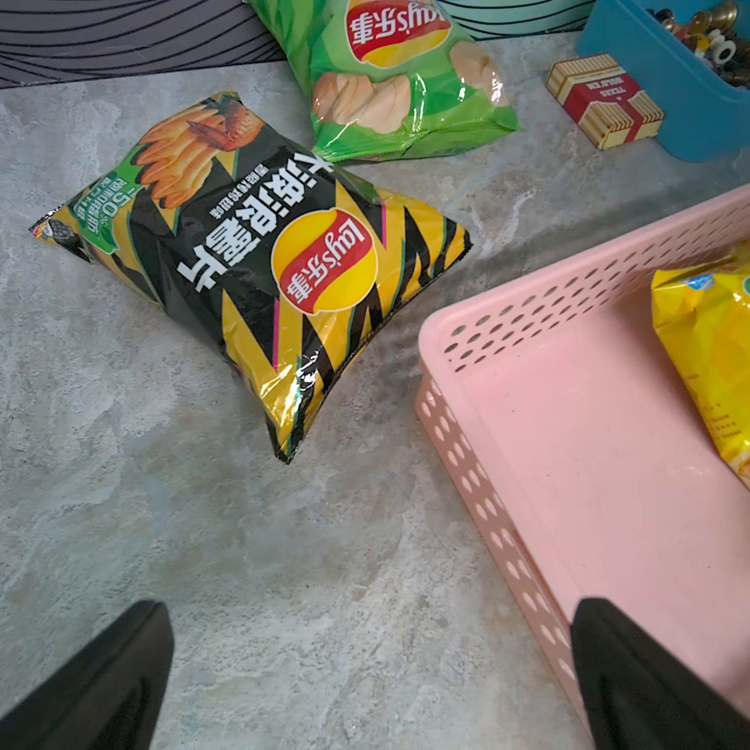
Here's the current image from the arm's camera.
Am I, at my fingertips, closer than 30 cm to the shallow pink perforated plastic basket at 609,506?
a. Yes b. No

a

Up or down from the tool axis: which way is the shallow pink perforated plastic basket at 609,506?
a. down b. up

a

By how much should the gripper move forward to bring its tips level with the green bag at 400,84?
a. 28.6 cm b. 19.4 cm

a

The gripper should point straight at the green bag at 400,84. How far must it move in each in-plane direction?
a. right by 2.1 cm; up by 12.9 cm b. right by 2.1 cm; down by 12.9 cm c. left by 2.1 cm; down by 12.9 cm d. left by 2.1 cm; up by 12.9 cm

a

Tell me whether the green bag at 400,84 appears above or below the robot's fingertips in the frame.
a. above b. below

a

